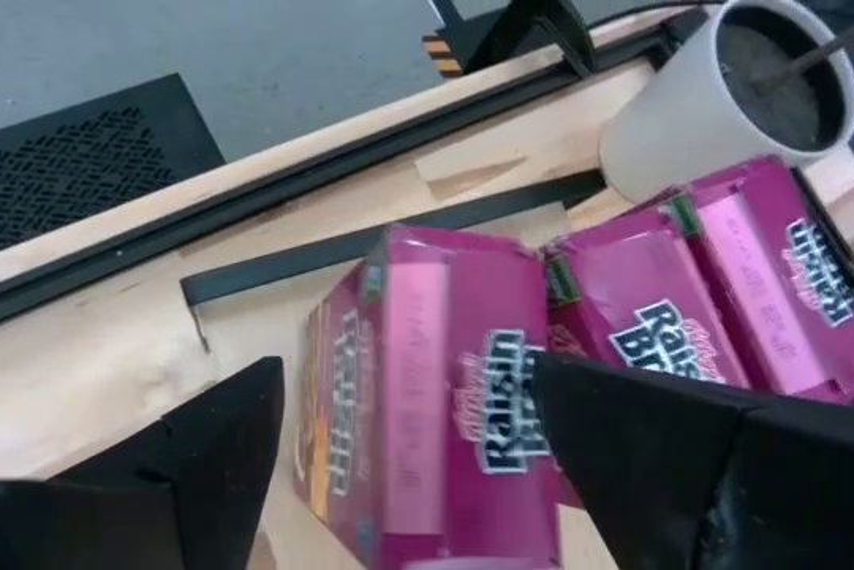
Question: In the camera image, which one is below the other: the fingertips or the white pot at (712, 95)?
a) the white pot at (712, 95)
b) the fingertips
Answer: b)

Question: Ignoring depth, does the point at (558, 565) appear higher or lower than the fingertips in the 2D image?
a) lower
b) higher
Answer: a)

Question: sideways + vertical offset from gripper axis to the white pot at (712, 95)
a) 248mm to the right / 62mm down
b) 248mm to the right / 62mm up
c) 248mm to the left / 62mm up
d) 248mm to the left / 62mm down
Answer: b)

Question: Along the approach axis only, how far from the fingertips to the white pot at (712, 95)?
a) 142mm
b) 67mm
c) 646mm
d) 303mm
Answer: d)

